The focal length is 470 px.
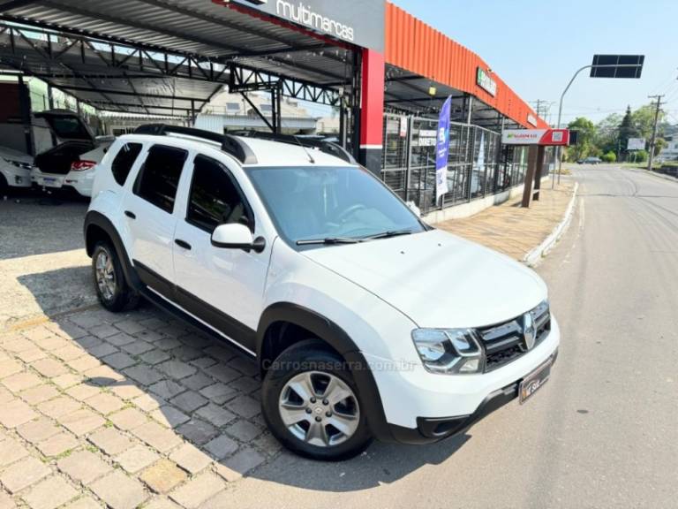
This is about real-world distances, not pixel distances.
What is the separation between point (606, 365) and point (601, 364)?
0.12ft

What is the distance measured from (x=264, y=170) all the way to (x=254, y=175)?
11 cm

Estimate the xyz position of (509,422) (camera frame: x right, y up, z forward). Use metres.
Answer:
(1.22, -1.20, 3.31)

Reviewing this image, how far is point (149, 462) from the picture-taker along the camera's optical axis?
2.72 meters

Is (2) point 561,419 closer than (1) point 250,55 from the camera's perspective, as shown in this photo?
Yes

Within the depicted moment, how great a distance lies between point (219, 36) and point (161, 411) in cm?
862

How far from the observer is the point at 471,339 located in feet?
8.08

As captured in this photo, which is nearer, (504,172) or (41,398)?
(41,398)

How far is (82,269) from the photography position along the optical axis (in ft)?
20.0

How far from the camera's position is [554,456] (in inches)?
117

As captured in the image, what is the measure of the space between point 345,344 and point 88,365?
2481 mm

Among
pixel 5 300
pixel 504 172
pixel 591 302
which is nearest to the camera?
pixel 5 300

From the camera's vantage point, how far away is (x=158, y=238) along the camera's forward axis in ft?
12.7

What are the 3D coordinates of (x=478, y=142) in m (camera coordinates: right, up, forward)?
(4.49, 3.58, 14.94)

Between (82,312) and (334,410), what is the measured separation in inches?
133

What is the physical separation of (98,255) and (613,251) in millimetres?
9583

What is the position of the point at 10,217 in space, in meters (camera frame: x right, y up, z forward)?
(-6.56, 0.73, 9.28)

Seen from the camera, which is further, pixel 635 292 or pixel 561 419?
pixel 635 292

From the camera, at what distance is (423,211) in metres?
11.1

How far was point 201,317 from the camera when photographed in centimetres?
357

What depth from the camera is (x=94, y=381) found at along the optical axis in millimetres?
3568

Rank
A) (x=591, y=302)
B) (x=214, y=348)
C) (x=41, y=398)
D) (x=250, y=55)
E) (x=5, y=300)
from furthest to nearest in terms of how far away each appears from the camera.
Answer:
(x=250, y=55) > (x=591, y=302) > (x=5, y=300) > (x=214, y=348) > (x=41, y=398)

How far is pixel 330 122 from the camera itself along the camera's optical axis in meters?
49.9
